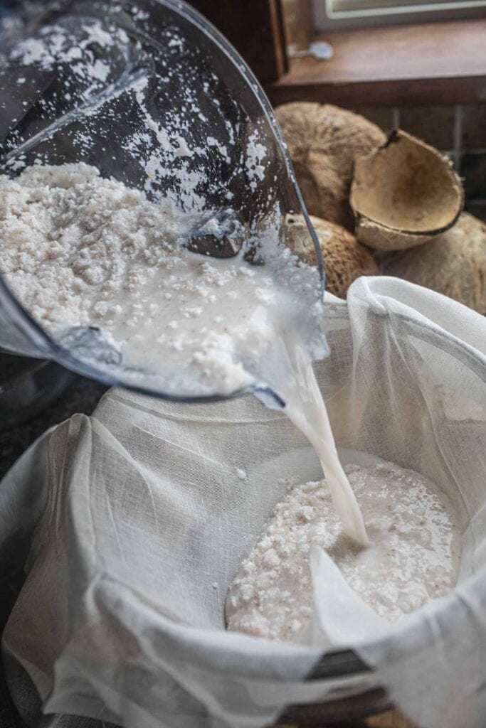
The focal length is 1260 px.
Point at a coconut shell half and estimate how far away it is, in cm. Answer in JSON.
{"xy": [403, 193], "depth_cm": 110.2}
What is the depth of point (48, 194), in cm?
87.5
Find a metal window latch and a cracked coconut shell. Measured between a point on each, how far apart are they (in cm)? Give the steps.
Metal window latch: at (314, 51), depth ≈ 121.6 cm
Cracked coconut shell: at (326, 153), depth ≈ 109.8 cm
Gap in the image plane ≈ 11.9 cm
Depth gap = 121.6 − 109.8 = 11.8 cm
Distance = √(gap in the image plane² + depth gap²) = √(11.9² + 11.8²) = 16.8 cm
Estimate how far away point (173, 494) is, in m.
0.901
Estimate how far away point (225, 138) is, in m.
0.872
